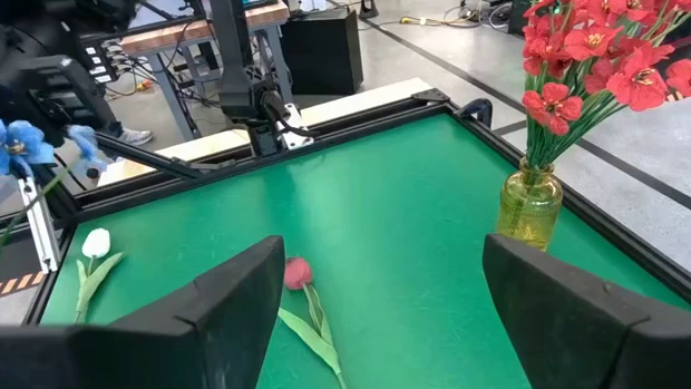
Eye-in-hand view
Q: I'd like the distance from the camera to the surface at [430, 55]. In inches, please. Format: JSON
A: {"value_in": 119.9}
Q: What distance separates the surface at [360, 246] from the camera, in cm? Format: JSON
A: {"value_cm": 50.1}
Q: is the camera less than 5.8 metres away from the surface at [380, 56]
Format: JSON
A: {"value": true}
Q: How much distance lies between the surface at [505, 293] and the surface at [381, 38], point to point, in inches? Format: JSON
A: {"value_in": 148.8}
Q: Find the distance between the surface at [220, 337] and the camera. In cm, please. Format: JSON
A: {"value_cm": 6.5}
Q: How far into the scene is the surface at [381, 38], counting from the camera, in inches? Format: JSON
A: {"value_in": 138.5}
